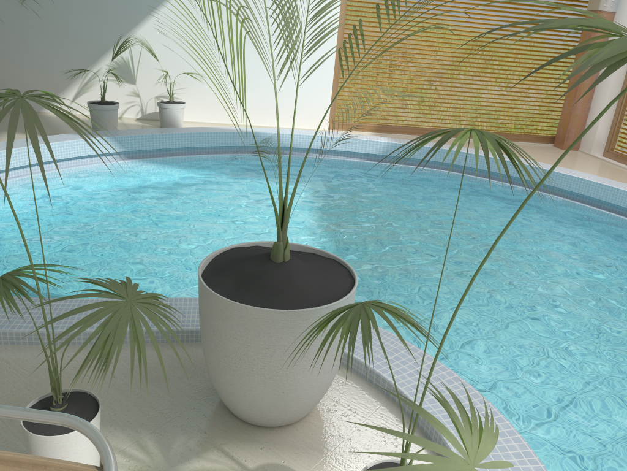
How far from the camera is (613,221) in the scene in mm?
6493

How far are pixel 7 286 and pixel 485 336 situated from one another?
296 centimetres

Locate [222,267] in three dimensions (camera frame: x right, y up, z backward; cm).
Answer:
(-38, -13, -226)

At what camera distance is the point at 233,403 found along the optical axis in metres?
2.23

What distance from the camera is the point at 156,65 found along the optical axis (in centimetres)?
815

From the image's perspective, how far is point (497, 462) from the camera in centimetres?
128

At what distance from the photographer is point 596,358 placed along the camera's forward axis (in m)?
3.56

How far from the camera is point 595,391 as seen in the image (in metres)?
3.21

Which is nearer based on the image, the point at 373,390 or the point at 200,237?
the point at 373,390

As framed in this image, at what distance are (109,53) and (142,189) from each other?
124 inches

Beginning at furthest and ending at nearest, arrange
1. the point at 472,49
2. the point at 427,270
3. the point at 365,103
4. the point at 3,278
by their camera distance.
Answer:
the point at 365,103 > the point at 472,49 > the point at 427,270 > the point at 3,278

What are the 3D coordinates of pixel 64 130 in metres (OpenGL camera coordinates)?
(-3.31, 1.39, -7.23)

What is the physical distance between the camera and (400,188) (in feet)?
23.0

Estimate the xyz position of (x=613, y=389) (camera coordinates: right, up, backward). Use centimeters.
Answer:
(179, -92, -325)

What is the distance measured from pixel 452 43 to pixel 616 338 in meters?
6.56

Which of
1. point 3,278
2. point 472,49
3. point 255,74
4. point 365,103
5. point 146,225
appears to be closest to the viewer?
point 3,278

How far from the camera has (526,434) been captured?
9.21ft

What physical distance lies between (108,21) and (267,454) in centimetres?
746

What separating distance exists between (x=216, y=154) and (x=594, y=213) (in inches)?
200

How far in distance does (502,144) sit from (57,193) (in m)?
5.33

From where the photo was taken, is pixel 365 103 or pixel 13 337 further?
pixel 365 103

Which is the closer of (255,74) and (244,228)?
(244,228)

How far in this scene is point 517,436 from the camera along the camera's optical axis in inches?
89.8
